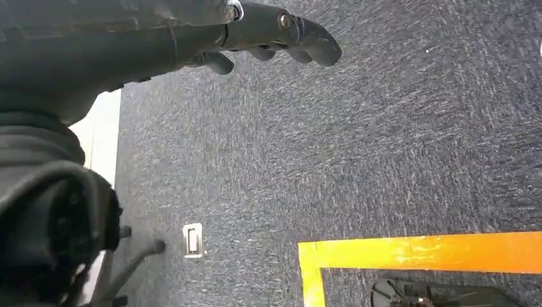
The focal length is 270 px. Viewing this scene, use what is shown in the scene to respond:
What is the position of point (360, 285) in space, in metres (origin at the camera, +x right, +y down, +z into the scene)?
(0.185, 0.286, 0.596)

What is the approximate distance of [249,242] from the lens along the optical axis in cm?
83.2

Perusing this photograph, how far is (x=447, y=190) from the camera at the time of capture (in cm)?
50.3

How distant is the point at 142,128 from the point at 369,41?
1.200m

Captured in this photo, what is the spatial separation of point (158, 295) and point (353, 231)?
3.079 ft

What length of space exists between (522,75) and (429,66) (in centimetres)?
14.8

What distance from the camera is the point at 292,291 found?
0.715m

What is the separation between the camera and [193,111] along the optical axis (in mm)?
1116

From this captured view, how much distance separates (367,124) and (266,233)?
1.351 feet

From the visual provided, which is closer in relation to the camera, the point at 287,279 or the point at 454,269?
the point at 454,269

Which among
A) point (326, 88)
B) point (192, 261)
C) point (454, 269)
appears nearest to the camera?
point (454, 269)

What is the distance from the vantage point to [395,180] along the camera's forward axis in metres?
0.567

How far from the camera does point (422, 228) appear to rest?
1.717ft

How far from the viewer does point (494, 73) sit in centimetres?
47.8

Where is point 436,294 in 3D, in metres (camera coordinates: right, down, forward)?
(0.282, 0.246, 0.476)

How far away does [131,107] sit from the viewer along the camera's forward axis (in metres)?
1.544

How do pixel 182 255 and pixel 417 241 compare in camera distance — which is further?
pixel 182 255

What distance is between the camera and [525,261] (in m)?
0.423

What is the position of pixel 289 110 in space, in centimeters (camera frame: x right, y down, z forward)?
(3.8, -12.7, 78.3)

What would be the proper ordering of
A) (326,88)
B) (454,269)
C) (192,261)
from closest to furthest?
1. (454,269)
2. (326,88)
3. (192,261)

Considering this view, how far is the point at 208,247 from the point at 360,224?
0.570 m

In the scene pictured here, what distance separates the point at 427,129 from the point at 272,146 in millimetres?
415
